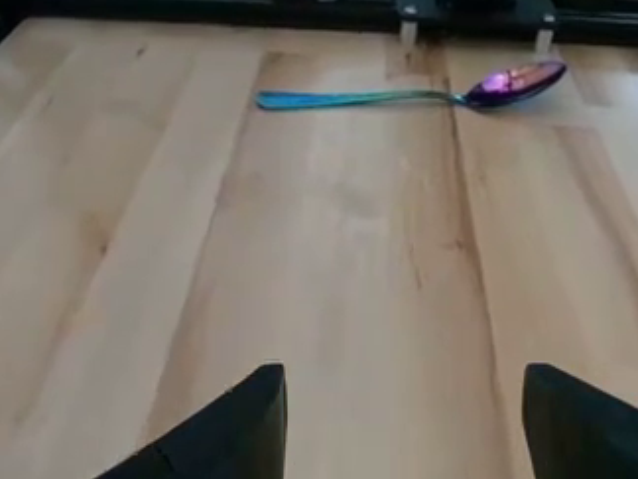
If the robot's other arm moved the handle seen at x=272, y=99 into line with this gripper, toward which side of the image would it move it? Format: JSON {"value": "right"}
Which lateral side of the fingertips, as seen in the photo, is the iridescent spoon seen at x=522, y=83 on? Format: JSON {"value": "right"}
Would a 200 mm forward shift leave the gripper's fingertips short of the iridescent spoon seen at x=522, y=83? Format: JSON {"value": true}
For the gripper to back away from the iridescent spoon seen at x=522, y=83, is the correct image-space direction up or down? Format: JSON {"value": "down"}
